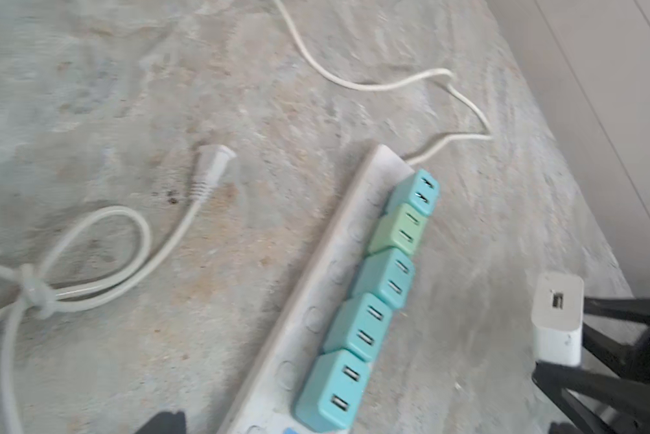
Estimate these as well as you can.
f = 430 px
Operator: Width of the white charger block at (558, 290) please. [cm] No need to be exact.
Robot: Roughly 3 centimetres.
